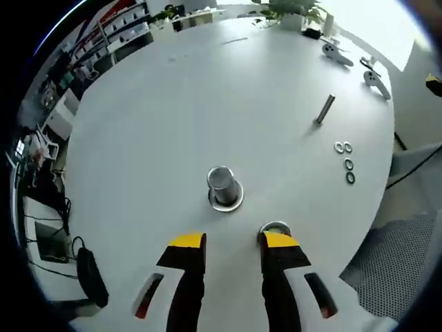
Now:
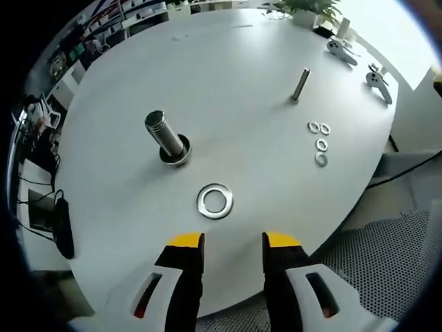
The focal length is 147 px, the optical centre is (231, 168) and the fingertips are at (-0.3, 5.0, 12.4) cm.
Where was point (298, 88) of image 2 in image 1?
[322, 112]
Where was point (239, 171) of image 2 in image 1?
[286, 203]
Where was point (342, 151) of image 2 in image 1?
[363, 164]
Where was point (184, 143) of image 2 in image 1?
[235, 187]
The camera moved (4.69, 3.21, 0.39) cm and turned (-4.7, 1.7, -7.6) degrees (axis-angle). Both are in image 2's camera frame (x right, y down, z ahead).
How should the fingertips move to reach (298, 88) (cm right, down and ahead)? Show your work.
Same point in image 1: (322, 112)
Lens distortion: too large to triangulate
Depth ≈ 16.4 cm
Right of the camera ≈ 9.1 cm
Down from the camera ≈ -10.9 cm
Offset = (right, down, depth) − fingertips = (9.1, -10.9, 16.4) − (-0.3, 5.0, 12.4) = (9.4, -15.9, 4.0) cm
If I closed now, would that point be between the fingertips? no
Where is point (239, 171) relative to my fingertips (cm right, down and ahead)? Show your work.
Same point in image 1: (286, 203)
Lens distortion: too large to triangulate
Depth ≈ 15.2 cm
Right of the camera = (x − centre x) × depth / focal length = (239 − 231) × 15.2 / 147 = 0.8 cm
Down from the camera = (y − centre y) × depth / focal length = (171 − 168) × 15.2 / 147 = 0.3 cm
Offset = (right, down, depth) − fingertips = (0.8, 0.3, 15.2) − (-0.3, 5.0, 12.4) = (1.1, -4.7, 2.8) cm
If I closed now, would that point be between the fingertips? no
